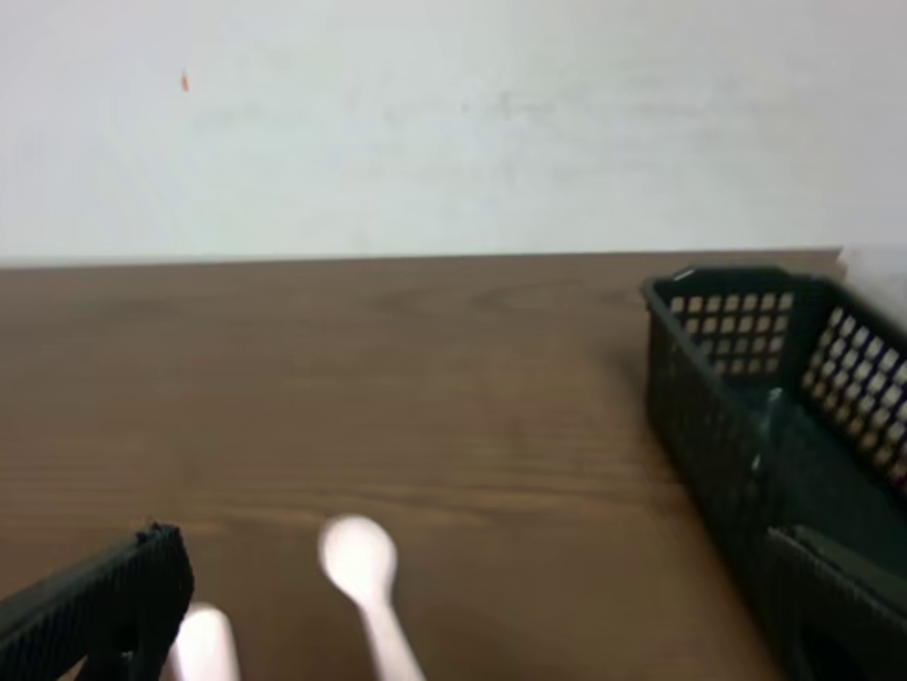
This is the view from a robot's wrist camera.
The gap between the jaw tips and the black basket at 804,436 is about 35.2 cm.
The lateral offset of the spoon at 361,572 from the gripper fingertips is 4.9 cm to the left.
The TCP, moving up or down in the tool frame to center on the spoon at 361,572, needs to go 15.3 cm down.
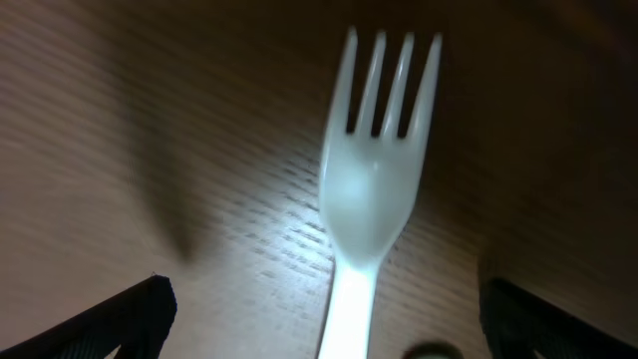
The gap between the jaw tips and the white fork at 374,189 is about 3.5 cm.
